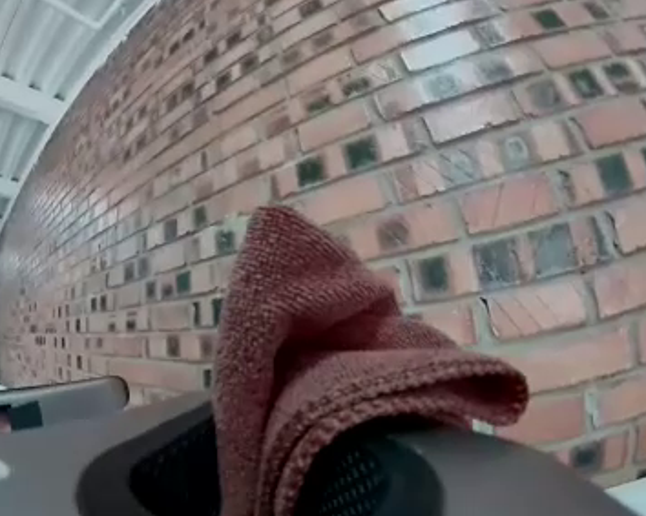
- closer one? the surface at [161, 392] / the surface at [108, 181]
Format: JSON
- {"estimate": "surface at [161, 392]"}
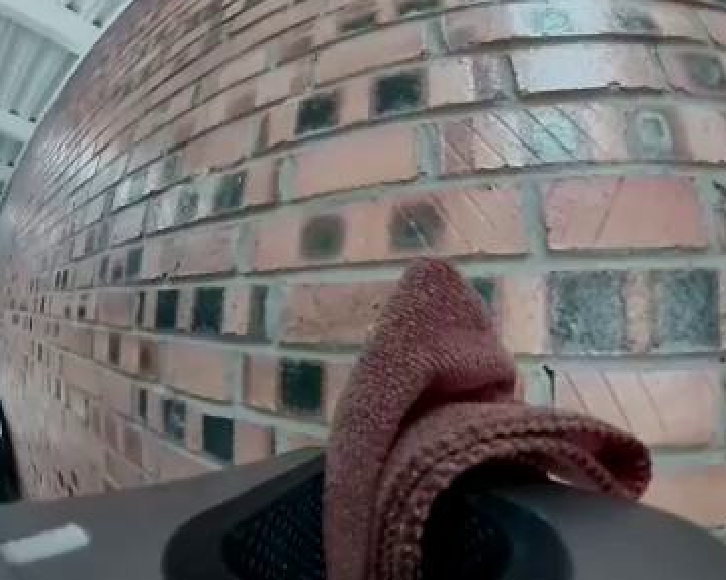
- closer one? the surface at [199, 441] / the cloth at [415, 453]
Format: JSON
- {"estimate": "cloth at [415, 453]"}
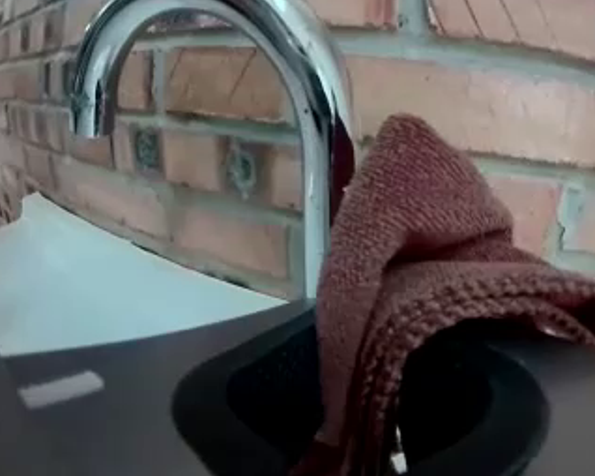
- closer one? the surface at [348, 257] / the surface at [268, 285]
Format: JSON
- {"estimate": "surface at [348, 257]"}
